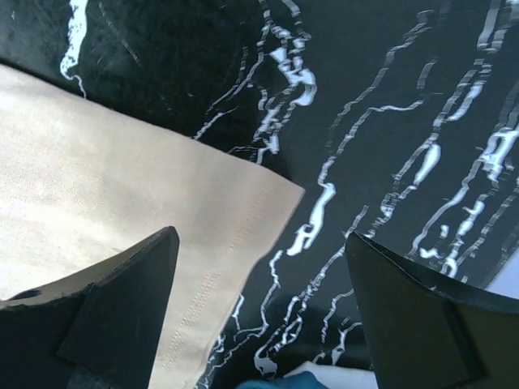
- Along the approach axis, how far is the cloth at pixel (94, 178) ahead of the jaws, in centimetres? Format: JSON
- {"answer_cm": 2.2}
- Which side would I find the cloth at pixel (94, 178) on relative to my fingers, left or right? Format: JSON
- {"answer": "left"}
